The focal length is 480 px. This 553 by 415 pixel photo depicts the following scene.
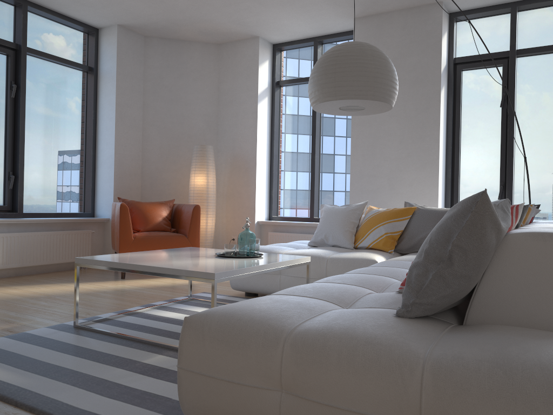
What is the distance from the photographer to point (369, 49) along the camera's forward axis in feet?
9.86

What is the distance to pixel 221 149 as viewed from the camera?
6523 millimetres

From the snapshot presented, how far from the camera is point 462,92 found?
5399 millimetres

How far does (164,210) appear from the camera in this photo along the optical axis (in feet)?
18.2

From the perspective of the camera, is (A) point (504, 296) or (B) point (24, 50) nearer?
(A) point (504, 296)

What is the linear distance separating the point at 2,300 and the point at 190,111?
3.52 m

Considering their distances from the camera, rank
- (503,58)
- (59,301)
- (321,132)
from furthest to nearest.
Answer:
(321,132), (503,58), (59,301)

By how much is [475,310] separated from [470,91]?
14.2 ft

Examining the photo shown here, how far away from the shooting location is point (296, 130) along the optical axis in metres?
6.47

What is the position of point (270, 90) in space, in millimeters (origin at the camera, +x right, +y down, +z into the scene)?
(-84, -1585, 6493)

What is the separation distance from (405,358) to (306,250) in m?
2.71

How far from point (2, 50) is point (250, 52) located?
287 cm

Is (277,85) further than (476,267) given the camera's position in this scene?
Yes

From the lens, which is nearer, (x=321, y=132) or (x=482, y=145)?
(x=482, y=145)

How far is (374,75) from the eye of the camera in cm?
295

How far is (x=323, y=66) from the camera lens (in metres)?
3.04

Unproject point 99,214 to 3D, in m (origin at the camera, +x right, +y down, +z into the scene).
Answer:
(-2.24, 0.09, 6.05)

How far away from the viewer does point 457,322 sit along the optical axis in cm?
171

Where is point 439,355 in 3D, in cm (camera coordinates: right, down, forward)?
(43, 39, 125)

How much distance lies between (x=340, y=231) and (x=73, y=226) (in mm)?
3231

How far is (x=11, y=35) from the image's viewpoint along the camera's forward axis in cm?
525

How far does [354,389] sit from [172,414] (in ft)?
2.61

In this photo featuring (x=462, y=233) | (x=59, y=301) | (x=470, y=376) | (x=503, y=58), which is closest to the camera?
(x=470, y=376)
